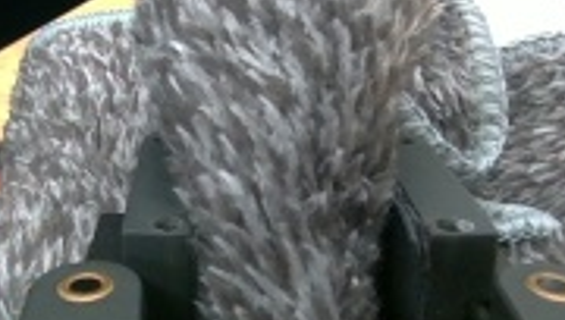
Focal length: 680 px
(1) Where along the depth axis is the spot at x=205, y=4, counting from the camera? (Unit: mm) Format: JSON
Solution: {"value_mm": 75}
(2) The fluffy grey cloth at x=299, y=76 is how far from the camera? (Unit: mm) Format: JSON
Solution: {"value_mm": 73}
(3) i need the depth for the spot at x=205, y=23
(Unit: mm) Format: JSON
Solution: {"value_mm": 75}
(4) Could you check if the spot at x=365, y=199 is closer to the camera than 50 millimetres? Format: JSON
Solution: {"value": false}
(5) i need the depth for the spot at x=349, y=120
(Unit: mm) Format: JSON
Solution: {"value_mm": 74}
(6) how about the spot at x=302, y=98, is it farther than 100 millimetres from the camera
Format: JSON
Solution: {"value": false}
